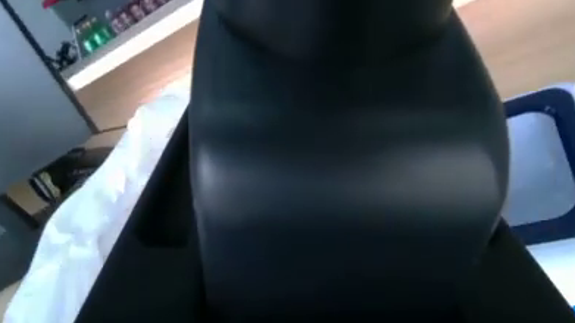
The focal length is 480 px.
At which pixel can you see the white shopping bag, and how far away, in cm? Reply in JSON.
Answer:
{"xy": [97, 229], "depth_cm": 36.4}

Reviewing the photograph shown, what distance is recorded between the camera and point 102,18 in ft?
6.553

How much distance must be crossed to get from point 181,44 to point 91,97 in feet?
0.708

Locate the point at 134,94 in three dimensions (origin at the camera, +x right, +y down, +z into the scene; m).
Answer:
(-0.247, -0.108, 0.763)

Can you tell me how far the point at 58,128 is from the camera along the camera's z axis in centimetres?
65.5

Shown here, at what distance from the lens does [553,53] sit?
39.5 centimetres

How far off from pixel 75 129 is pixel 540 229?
1.959 ft

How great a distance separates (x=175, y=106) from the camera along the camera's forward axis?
0.430m

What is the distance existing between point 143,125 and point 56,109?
11.84 inches

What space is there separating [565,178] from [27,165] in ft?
2.253

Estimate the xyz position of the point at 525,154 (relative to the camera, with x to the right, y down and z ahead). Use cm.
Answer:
(12.0, -0.4, 25.0)

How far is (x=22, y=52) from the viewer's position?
24.22 inches

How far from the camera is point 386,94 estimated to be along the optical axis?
0.058 meters

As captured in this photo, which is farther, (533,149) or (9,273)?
(9,273)

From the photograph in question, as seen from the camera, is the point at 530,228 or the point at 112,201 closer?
the point at 530,228

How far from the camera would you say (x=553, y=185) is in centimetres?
23.0

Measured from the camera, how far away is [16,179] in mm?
707

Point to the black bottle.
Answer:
[341,150]

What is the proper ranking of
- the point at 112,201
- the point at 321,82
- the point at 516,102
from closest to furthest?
the point at 321,82
the point at 516,102
the point at 112,201
